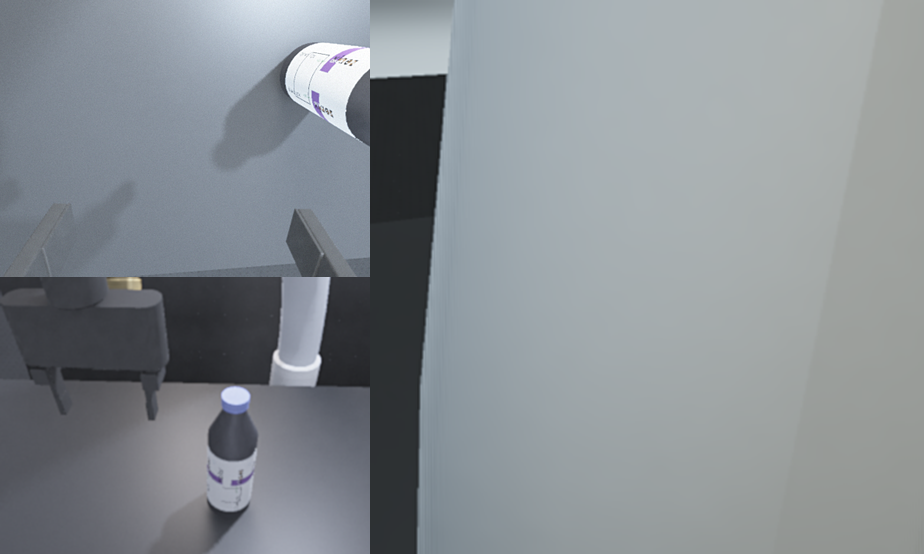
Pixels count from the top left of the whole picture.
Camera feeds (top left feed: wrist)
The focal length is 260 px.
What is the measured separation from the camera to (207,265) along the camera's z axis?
0.366 m

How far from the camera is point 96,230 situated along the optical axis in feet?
1.092

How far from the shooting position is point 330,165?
0.310m

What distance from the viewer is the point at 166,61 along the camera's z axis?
255mm

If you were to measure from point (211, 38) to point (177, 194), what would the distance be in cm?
17.9

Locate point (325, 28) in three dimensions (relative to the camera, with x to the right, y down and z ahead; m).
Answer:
(0.134, -0.105, 0.250)

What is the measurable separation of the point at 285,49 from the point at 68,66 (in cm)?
21.2

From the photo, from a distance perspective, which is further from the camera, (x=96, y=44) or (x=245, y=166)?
(x=245, y=166)

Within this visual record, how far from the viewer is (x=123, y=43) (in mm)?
247

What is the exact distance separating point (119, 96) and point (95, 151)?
0.231ft

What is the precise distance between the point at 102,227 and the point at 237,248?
0.182 m

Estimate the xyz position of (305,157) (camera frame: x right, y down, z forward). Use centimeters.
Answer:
(13.9, 2.2, 30.4)

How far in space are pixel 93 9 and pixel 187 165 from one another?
183 mm

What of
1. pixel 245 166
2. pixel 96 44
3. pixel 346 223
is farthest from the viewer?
pixel 346 223

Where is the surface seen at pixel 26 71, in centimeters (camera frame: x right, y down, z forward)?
(-15.3, -6.5, 25.2)

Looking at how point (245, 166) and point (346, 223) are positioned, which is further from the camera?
point (346, 223)

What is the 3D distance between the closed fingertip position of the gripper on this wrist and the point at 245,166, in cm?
20.7

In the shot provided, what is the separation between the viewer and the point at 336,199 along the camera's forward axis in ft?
1.083

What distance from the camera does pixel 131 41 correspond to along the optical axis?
0.246 meters

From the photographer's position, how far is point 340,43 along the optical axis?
256 mm

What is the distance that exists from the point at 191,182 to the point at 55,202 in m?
0.164

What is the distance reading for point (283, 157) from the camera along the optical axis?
0.994 ft

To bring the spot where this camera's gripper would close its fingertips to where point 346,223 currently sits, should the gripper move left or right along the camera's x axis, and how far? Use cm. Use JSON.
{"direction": "right", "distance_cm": 21.4}

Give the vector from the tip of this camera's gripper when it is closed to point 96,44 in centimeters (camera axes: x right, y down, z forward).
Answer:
(-8.2, -12.4, 13.5)

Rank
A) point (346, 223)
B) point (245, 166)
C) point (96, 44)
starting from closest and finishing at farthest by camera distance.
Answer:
1. point (96, 44)
2. point (245, 166)
3. point (346, 223)
